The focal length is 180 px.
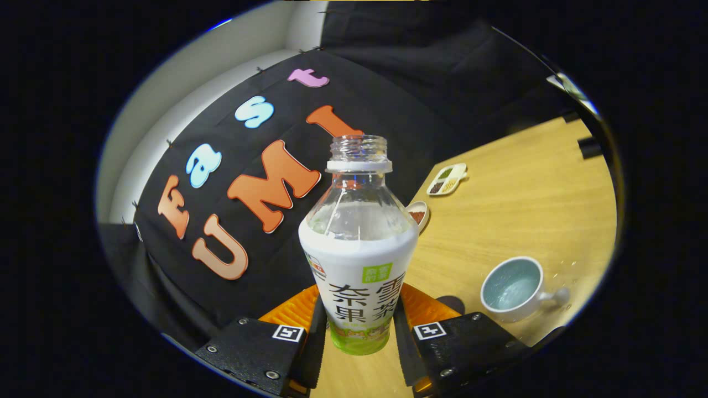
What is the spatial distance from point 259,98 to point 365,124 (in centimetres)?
63.3

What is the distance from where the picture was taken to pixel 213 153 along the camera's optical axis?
2.054ft

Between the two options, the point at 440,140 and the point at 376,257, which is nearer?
the point at 376,257

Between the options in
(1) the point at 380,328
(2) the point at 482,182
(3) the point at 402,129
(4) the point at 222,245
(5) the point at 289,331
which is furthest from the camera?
(3) the point at 402,129

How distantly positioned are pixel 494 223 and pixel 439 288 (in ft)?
0.627

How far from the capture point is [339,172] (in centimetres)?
8.0

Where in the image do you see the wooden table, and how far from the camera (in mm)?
(514, 204), 275 mm

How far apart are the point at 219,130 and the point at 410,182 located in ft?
3.403

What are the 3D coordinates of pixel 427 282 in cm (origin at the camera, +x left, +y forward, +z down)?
(-14.3, 32.8, 18.4)

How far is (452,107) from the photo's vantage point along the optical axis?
2.786 feet

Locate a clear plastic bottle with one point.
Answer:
[358, 260]

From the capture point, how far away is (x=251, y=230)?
639mm

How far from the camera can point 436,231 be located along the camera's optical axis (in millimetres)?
455

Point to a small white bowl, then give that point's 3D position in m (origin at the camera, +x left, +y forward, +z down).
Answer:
(418, 214), at (-0.200, 0.579, 0.033)

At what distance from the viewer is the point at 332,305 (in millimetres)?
90

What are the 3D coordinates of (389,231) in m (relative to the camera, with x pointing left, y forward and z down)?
(-0.013, 0.074, 0.012)

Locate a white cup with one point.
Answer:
(511, 287)

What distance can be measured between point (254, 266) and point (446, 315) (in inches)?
29.90

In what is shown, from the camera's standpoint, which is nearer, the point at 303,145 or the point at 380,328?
the point at 380,328

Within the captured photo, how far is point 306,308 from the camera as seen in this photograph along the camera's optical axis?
0.093 metres

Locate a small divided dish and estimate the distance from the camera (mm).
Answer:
(448, 179), 615 mm

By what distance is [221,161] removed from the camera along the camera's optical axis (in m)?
0.634
